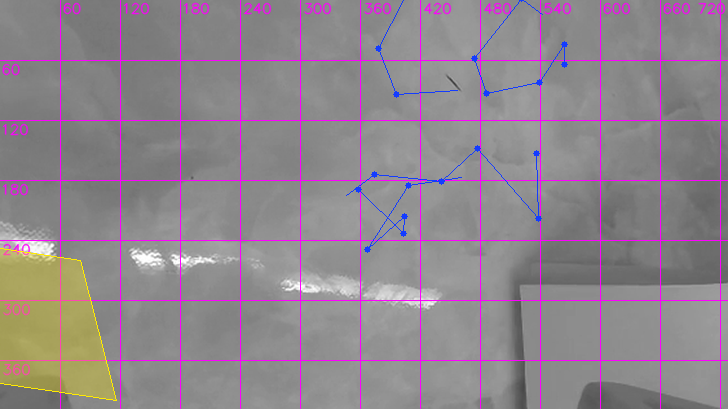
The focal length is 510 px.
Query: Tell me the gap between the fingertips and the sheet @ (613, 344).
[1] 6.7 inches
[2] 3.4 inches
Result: 1
